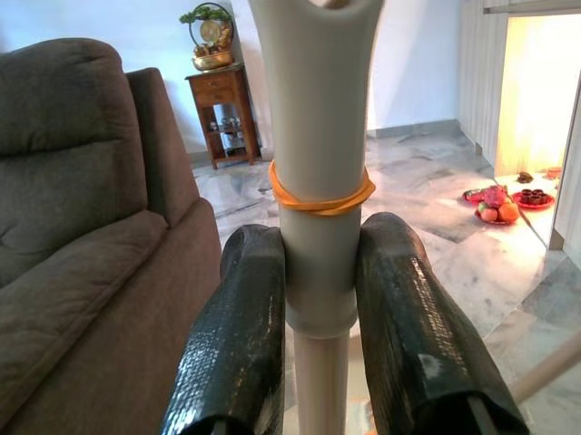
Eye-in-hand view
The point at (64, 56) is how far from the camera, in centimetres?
Approximately 79.7 centimetres.
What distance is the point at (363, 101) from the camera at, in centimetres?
7.2 centimetres or so.
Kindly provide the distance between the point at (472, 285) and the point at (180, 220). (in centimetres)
The distance is about 96.4 centimetres.
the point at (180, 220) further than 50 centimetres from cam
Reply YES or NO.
YES
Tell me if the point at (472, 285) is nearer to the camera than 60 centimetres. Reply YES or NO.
NO
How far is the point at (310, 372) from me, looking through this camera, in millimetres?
Roughly 115 millimetres.
